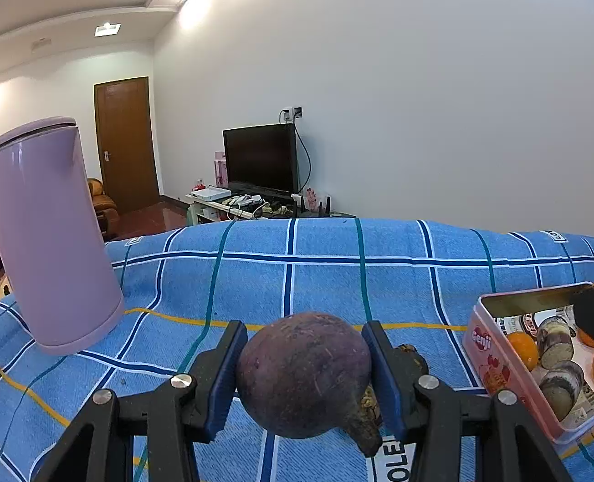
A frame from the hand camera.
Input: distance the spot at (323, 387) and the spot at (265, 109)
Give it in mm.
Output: approx. 2103mm
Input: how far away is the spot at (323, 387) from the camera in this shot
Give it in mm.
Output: approx. 76mm
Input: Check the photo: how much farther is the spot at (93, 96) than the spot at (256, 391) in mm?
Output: approx. 2793mm
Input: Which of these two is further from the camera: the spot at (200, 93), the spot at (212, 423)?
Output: the spot at (200, 93)
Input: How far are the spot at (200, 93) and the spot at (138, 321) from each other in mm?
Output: approx. 2897mm
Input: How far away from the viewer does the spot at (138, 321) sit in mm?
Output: approx. 253mm
